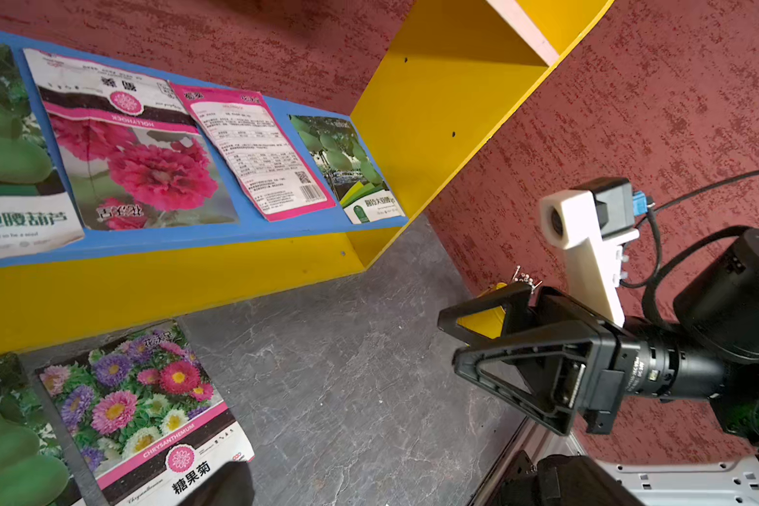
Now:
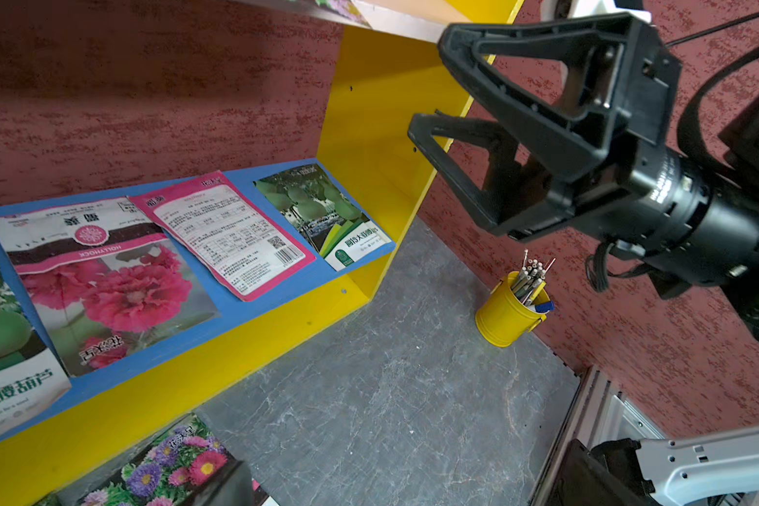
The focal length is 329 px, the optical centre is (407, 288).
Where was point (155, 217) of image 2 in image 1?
[192, 111]
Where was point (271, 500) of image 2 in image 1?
[237, 425]
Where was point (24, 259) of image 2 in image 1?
[54, 99]
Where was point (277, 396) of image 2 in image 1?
[260, 329]
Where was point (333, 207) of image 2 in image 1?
[359, 166]
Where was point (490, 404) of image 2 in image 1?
[455, 398]
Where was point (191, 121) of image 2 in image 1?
[236, 38]
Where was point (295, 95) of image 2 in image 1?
[340, 53]
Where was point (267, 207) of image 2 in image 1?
[298, 143]
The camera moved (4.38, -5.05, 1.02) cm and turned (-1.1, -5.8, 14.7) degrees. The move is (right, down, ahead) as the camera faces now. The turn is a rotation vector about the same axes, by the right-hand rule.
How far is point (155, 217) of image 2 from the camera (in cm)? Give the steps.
Match in image 1: (192, 111)
Lens distortion: small, but non-square pixels can throw off triangulation
Depth ~ 35.5 cm
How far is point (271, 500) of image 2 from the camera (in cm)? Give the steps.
Match in image 1: (237, 425)
Lens distortion: small, but non-square pixels can throw off triangulation
Depth ~ 36.6 cm
